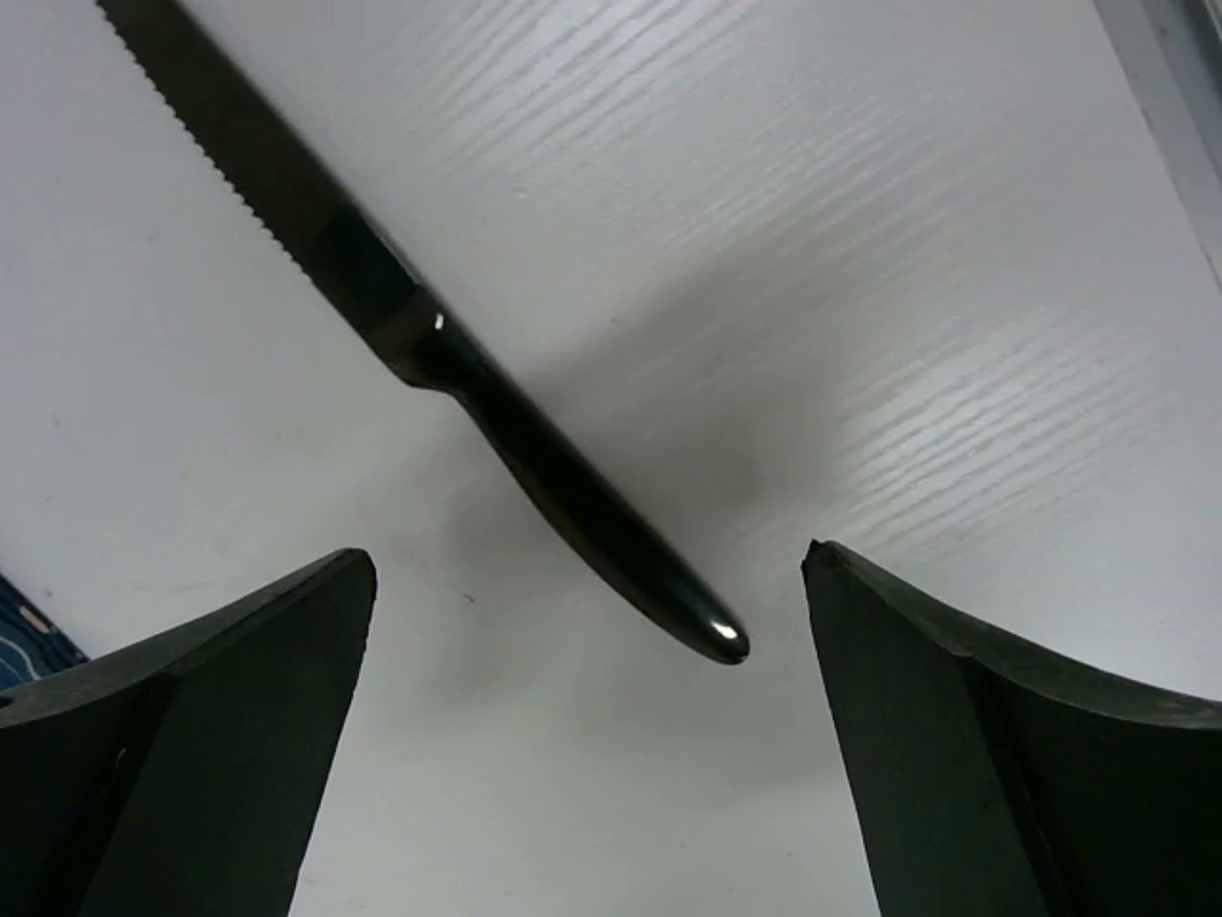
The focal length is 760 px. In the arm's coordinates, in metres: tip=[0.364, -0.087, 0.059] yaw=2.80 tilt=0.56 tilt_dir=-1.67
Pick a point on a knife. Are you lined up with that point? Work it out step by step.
Knife: pixel (325, 230)
Going straight down, the gripper lands at: (610, 507)
Error right in the image ~ -0.059 m
Error up in the image ~ 0.063 m
Image right, in the arm's axes = (cos(yaw), sin(yaw)) = (cos(2.80), sin(2.80)) = (-0.942, 0.335)
Image up, in the arm's axes = (-sin(yaw), cos(yaw)) = (-0.335, -0.942)
Move = error right * image right + error up * image up = -0.059 * (-0.942, 0.335) + 0.063 * (-0.335, -0.942) = (0.034, -0.079) m
Target = tip + move = (0.364, -0.087) + (0.034, -0.079) = (0.398, -0.166) m
Length of the move = sqrt(0.034**2 + (-0.079)**2) = 0.086 m
Lined up (within 0.02 m)? 0.086 >= 0.02, so no
